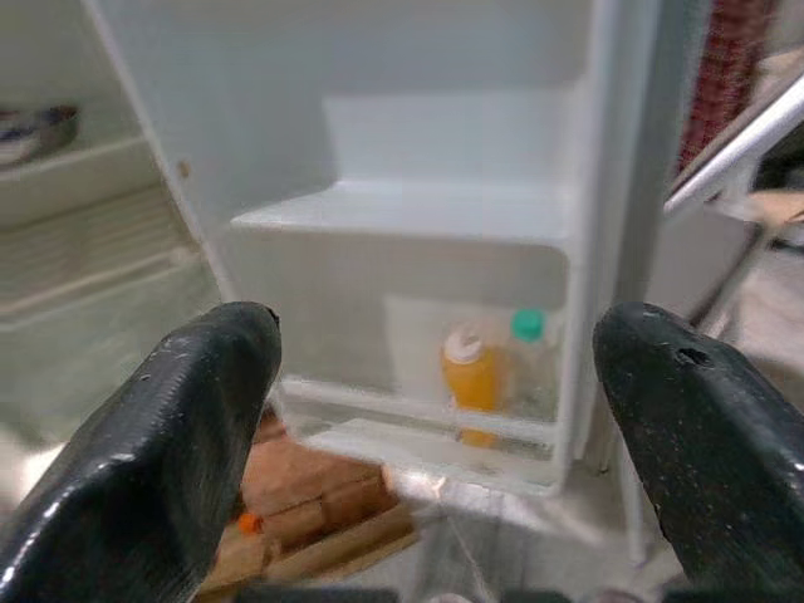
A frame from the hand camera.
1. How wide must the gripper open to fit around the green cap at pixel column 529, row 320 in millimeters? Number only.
29
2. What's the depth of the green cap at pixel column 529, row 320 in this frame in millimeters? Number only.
489
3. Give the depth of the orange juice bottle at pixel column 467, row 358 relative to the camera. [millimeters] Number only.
539
